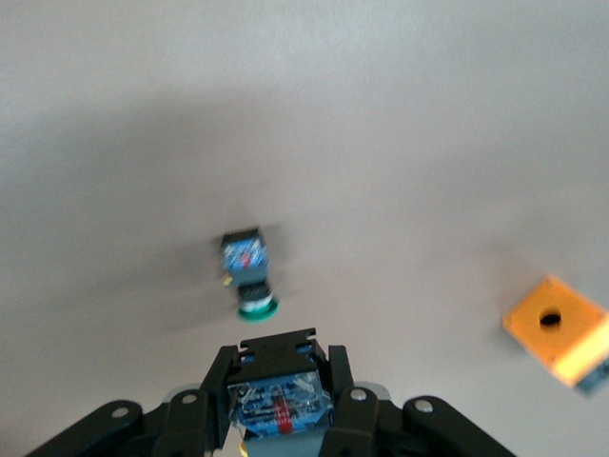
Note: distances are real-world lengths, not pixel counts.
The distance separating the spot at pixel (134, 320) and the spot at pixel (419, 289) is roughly 28.3 cm.
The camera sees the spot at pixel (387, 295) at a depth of 37.8 cm.
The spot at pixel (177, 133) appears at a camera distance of 29.1 cm.
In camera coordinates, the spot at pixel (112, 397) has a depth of 37.9 cm.
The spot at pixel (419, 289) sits 38.0 cm from the camera.
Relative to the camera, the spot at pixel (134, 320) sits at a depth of 34.9 cm.
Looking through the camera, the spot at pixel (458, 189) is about 34.2 cm away.
